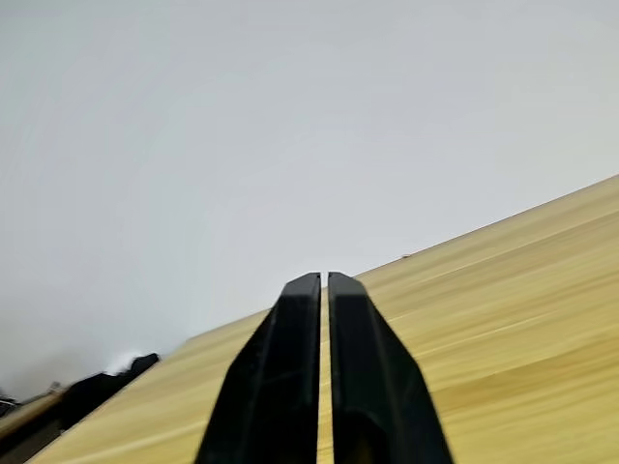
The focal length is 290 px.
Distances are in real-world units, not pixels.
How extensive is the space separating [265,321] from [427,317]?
36.1 cm

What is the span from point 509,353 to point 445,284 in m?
0.193

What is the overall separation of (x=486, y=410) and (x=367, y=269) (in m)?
0.452

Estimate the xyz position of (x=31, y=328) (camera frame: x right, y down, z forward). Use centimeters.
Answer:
(-81.0, 22.2, 82.5)

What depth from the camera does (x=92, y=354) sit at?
32.99 inches

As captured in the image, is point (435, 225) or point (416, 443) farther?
point (435, 225)

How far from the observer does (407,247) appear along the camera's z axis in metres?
0.643

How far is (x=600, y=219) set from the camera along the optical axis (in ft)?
1.436

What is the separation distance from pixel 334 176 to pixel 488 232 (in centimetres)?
32.3

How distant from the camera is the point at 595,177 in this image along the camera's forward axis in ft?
1.797

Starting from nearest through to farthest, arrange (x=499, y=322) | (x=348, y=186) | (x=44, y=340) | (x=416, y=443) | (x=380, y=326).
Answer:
(x=416, y=443)
(x=380, y=326)
(x=499, y=322)
(x=348, y=186)
(x=44, y=340)

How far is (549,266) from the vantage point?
1.242 feet

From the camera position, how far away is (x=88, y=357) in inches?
33.23

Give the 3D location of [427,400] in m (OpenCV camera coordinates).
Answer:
(0.020, 0.027, 0.053)

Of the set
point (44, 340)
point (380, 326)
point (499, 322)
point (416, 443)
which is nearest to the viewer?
point (416, 443)

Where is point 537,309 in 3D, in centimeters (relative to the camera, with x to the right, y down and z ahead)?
(23.4, 6.3, 31.0)

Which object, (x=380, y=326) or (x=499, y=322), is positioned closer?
(x=380, y=326)

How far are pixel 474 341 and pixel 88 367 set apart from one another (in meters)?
1.030

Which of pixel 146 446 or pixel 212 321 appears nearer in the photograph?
pixel 146 446

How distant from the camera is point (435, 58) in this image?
51.2cm

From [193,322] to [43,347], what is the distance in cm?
48.2

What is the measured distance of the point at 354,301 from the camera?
0.074 metres

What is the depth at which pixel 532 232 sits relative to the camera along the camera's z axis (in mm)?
496
